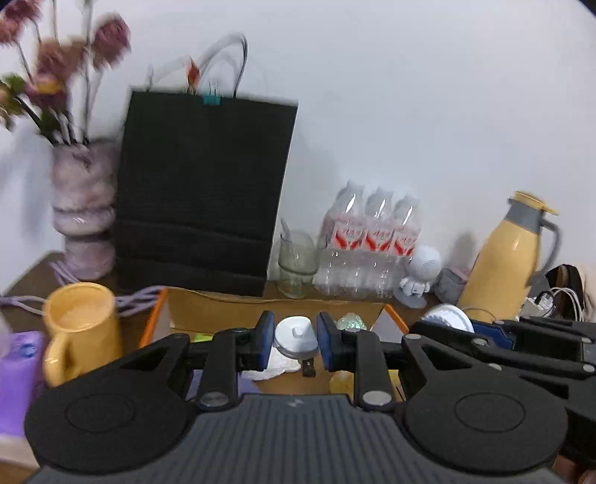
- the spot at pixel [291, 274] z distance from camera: 0.493 m.
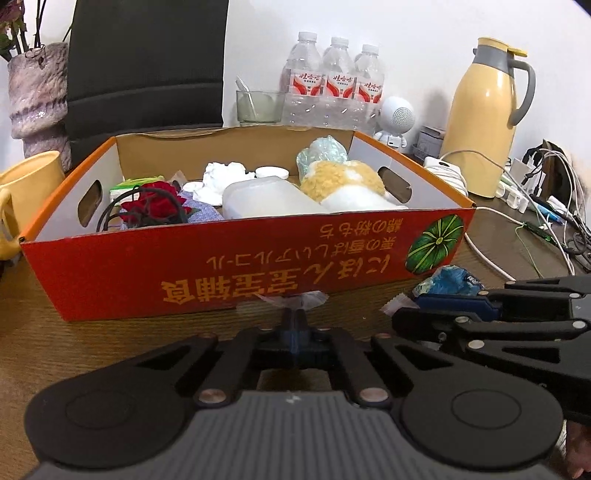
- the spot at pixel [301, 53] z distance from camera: 0.390 m.
